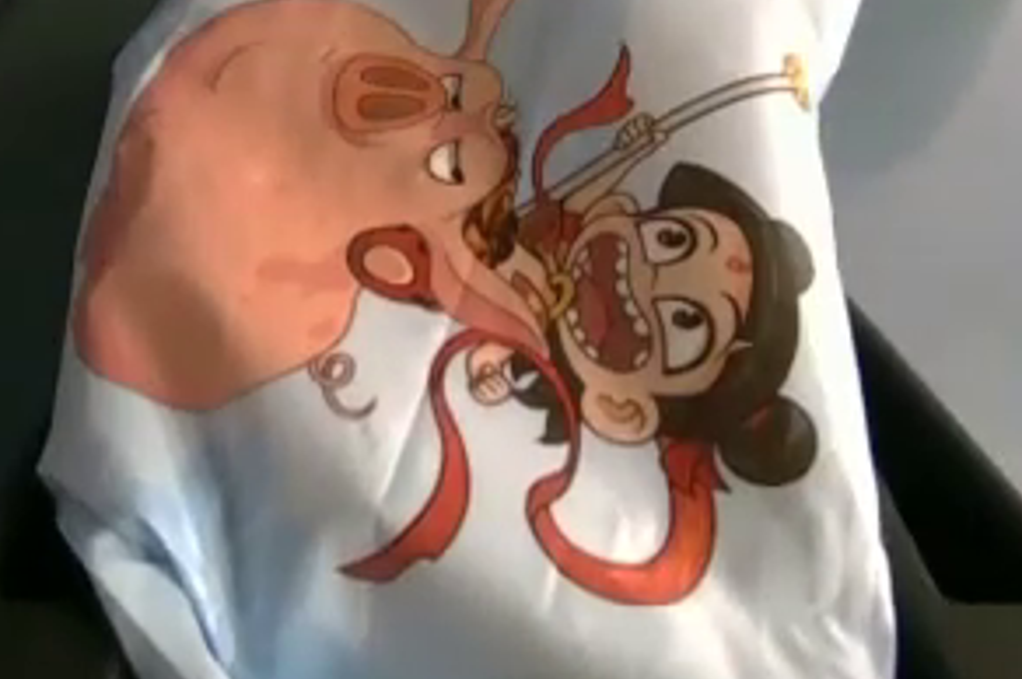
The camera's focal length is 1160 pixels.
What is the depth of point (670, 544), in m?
0.090
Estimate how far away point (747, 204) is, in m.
0.101
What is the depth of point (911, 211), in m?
0.258
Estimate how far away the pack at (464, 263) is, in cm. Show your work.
Real size: about 6.8 cm
Opposite edges: (82, 244), (837, 282)
Size in the image = sqrt((837 - 82)^2 + (282 - 244)^2) = 756 px
Distance = focal length * real size / size in the image = 1160 * 6.8 / 756 = 10.4 cm
